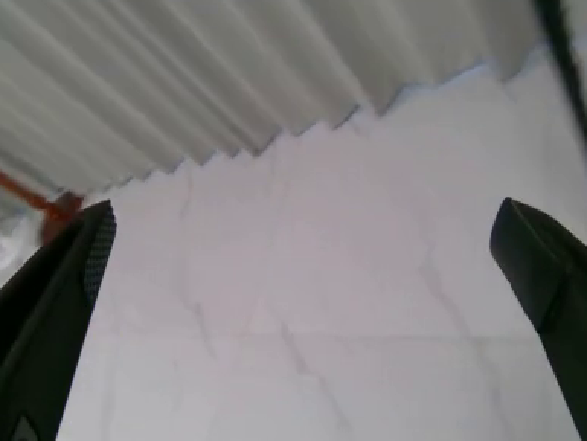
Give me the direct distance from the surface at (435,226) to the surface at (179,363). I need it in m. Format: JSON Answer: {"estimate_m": 0.85}
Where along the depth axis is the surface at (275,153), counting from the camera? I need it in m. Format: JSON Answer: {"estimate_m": 1.85}
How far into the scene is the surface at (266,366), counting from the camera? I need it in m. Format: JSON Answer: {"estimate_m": 1.32}
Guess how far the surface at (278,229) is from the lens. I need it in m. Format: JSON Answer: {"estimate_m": 1.61}
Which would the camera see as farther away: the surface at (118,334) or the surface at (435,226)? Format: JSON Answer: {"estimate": "surface at (118,334)"}
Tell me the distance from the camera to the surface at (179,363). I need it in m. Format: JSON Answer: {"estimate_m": 1.50}
